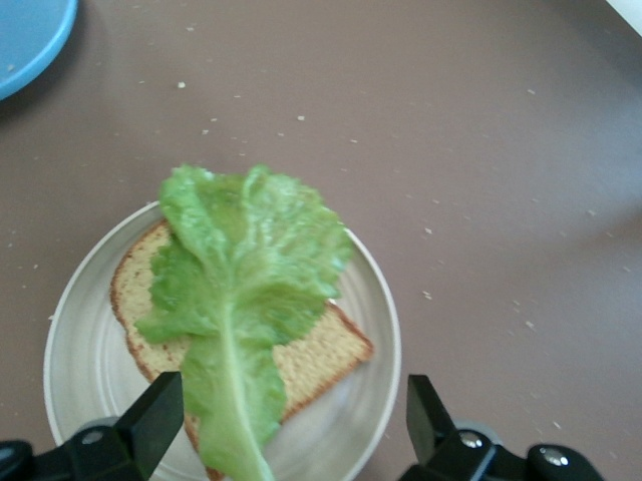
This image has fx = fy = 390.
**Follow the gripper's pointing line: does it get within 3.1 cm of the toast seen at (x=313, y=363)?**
yes

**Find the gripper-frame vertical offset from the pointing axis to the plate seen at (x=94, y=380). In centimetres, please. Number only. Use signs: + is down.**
2.4

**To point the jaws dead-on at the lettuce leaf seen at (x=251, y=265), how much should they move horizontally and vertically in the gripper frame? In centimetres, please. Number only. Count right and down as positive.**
[-2.8, -4.2]

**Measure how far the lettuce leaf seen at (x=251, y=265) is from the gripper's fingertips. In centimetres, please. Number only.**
7.2

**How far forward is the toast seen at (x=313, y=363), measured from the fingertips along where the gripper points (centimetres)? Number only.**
5.8

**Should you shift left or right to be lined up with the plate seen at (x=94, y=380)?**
left

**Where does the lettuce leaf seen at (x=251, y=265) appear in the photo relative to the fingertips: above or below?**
above

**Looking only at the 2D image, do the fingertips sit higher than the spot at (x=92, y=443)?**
yes

